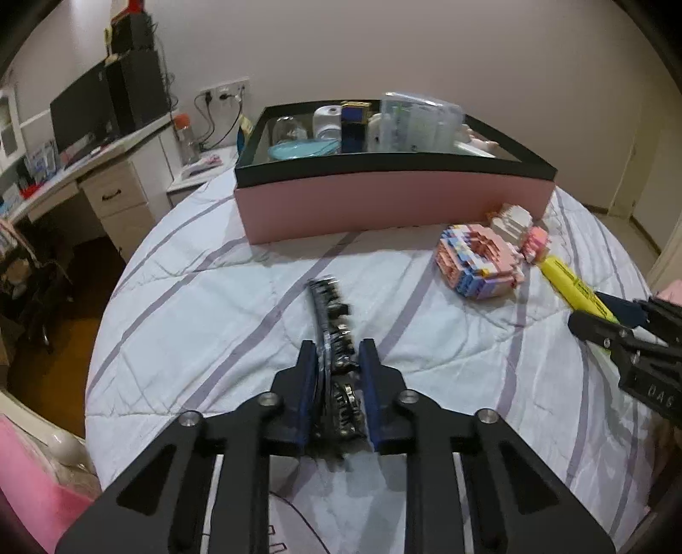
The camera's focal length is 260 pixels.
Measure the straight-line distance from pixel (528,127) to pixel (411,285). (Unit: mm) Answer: 1866
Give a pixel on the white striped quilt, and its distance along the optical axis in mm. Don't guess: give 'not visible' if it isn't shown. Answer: (204,307), 140 millimeters
